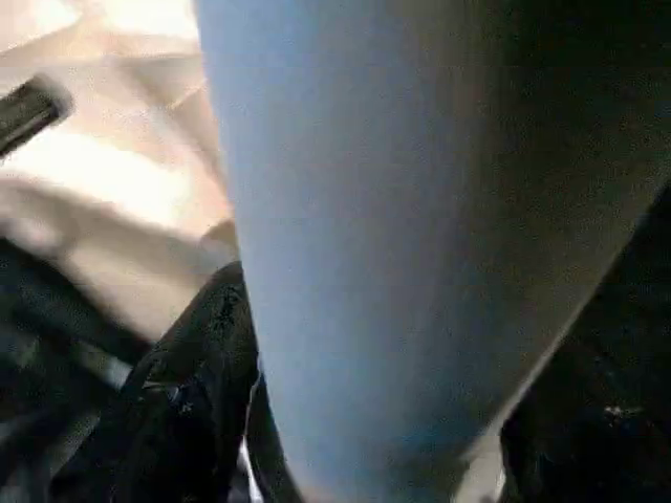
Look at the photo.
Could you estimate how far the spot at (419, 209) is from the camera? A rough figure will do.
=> About 4 cm
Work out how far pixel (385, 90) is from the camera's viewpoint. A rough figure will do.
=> About 4 cm
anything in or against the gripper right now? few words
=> Apparently a pale, smooth, tapered object
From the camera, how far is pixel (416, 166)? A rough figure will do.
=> About 4 cm
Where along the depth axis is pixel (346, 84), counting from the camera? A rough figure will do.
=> About 4 cm
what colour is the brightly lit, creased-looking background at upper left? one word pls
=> Beige
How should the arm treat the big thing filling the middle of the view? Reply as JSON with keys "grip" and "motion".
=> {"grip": "firm but gentle, material unclear", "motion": "slow, since it blocks much of the camera view"}
